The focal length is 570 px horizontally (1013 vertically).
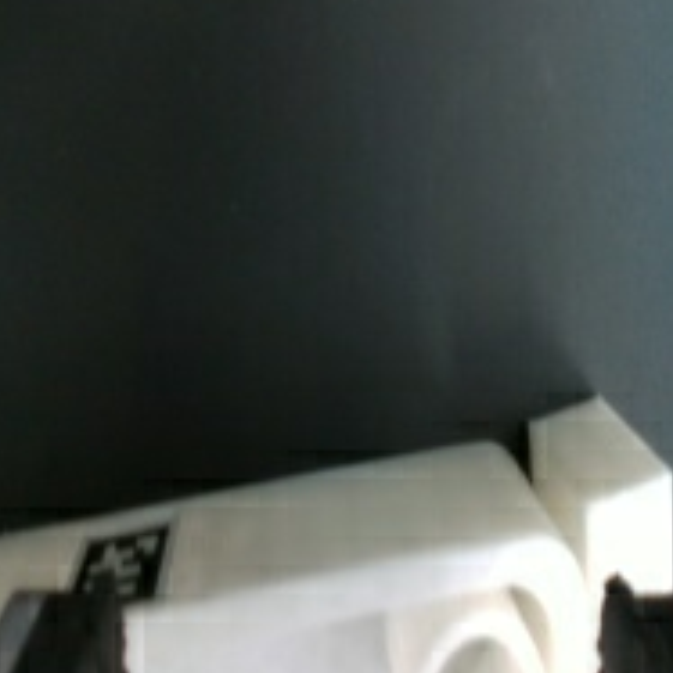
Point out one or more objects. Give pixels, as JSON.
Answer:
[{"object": "small tag", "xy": [120, 570]}]

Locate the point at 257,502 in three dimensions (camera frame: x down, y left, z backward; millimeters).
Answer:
(24, 21, -148)

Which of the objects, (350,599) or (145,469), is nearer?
(350,599)

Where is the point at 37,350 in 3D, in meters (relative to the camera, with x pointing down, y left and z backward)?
(0.002, 0.075, -0.142)

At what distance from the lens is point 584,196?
152mm

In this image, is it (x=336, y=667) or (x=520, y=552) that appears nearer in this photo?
(x=520, y=552)

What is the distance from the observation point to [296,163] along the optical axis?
14.2cm

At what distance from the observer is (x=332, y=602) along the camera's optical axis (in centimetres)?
12.7

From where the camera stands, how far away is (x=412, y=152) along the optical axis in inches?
5.72

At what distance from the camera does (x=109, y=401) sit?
146mm

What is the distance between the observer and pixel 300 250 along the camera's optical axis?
0.478ft

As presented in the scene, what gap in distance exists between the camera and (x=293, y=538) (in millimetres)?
137

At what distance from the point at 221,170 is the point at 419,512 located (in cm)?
6.8

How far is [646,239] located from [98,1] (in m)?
0.144

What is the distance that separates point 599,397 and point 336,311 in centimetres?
7.5

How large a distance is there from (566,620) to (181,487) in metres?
0.098

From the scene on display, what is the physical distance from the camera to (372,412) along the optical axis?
15.4cm
